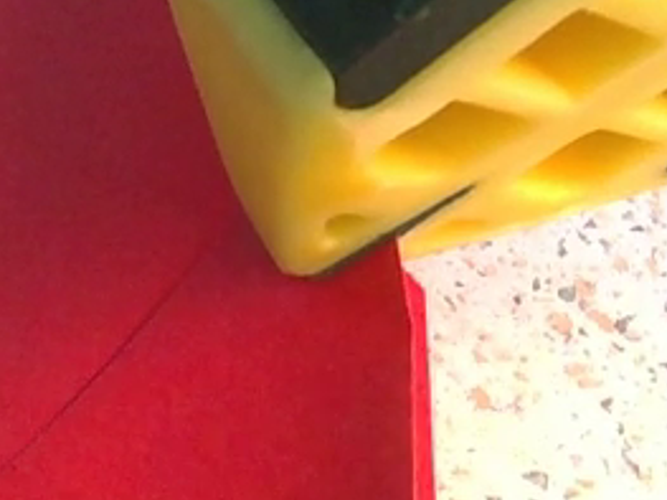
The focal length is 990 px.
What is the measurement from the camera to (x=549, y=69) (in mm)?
74

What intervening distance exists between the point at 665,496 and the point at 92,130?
0.098 metres

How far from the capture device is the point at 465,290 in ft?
0.527

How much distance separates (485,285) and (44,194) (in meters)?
0.071

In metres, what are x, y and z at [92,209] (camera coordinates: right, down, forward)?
(-0.034, -0.006, 0.137)

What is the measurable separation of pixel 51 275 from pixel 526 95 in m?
0.081

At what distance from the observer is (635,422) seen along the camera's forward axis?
0.154m

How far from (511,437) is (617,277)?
3.7 cm

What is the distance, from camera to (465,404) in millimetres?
149

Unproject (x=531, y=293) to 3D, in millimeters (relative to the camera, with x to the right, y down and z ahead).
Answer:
(31, 7, 163)

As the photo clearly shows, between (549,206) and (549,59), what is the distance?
0.082ft

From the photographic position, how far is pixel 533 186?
0.093 metres

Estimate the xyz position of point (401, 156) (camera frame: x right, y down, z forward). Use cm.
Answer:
(0.5, -0.7, 8.1)

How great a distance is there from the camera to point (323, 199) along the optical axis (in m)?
0.081

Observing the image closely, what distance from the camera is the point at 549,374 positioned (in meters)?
0.155

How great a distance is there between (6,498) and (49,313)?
25 mm

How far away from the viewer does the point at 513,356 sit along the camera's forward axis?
0.511ft

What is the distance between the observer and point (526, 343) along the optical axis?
0.158 meters
